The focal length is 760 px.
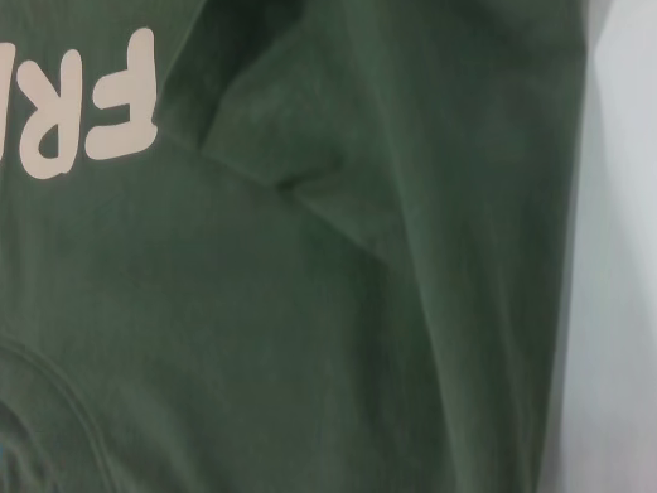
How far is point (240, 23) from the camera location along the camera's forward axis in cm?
26.4

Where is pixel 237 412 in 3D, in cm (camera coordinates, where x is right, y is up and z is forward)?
(-3.0, -5.5, 25.2)

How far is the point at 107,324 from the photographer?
0.28 metres

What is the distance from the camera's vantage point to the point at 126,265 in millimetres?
281

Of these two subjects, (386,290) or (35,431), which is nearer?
(386,290)

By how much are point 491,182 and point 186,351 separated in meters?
0.12

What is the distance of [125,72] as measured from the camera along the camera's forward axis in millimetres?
291

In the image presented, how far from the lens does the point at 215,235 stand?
265 millimetres

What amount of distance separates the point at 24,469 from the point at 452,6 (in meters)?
0.23

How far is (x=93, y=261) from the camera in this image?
28.9cm

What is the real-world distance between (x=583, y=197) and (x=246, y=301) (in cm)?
11.1

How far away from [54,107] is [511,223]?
192 mm

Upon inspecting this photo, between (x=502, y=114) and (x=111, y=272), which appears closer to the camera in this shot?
(x=502, y=114)

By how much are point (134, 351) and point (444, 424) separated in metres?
0.12

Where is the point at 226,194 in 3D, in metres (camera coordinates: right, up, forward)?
(-0.036, 0.018, 0.265)

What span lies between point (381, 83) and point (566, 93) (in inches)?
2.08

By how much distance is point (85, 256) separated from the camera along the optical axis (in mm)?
291

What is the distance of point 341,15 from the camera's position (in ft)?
0.82

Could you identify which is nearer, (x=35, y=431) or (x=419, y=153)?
(x=419, y=153)

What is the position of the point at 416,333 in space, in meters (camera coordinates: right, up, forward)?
(0.027, -0.026, 0.232)

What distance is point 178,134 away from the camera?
27.6cm
